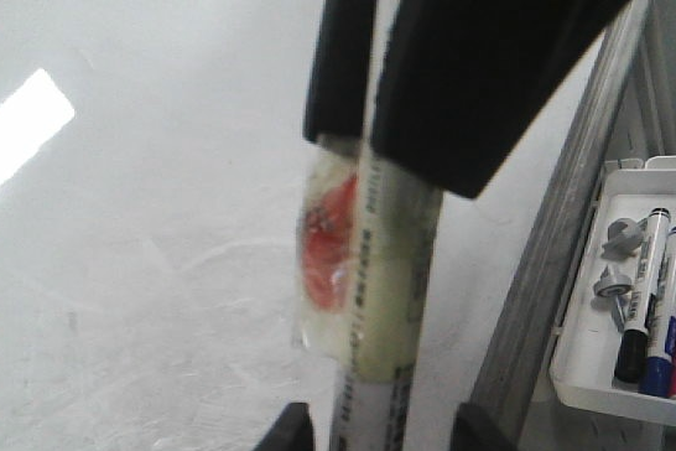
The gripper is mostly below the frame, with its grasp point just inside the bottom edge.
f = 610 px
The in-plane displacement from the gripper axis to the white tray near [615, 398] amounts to 5.6 inches right and 5.0 inches down.
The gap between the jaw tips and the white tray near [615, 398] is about 11.3 inches.
